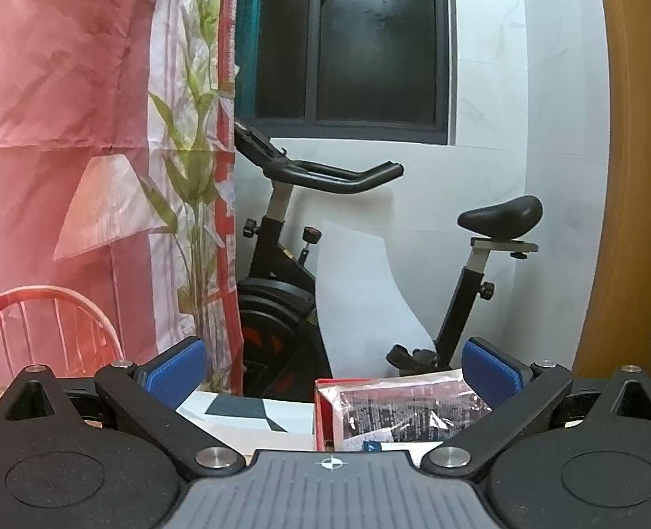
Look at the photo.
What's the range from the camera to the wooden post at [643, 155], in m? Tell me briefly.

The wooden post at [643, 155] is at a depth of 0.628 m.

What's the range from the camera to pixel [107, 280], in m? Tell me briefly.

Pixel [107, 280] is at a depth of 0.491 m.

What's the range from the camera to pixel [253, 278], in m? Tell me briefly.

Pixel [253, 278] is at a depth of 1.130 m.

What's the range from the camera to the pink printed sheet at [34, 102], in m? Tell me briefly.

The pink printed sheet at [34, 102] is at a depth of 0.306 m.

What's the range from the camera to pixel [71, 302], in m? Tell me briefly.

Pixel [71, 302] is at a depth of 0.412 m.

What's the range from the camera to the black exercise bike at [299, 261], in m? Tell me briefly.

The black exercise bike at [299, 261] is at a depth of 1.127 m.

